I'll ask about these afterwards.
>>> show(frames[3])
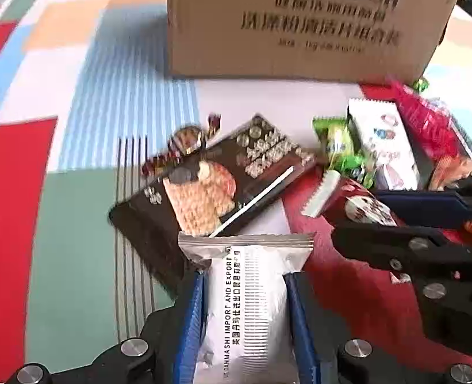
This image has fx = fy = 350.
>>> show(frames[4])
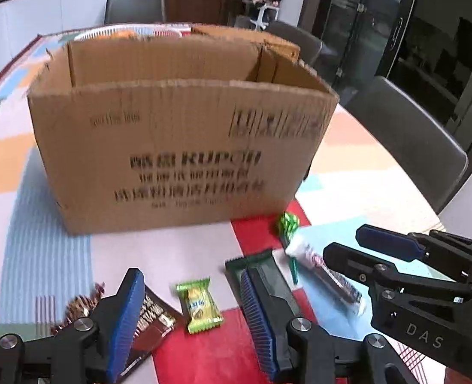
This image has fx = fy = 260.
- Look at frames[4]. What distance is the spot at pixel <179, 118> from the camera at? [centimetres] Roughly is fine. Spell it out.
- sixteen centimetres
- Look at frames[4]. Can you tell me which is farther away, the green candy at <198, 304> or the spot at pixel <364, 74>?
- the spot at pixel <364, 74>
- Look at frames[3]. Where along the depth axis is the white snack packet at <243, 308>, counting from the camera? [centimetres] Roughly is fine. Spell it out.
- ten centimetres
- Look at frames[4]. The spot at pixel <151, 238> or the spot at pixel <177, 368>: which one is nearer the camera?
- the spot at pixel <177, 368>
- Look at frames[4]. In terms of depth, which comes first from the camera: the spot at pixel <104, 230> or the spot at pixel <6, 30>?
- the spot at pixel <104, 230>
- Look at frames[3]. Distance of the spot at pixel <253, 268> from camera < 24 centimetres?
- yes
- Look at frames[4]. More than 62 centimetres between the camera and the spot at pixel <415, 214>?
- no
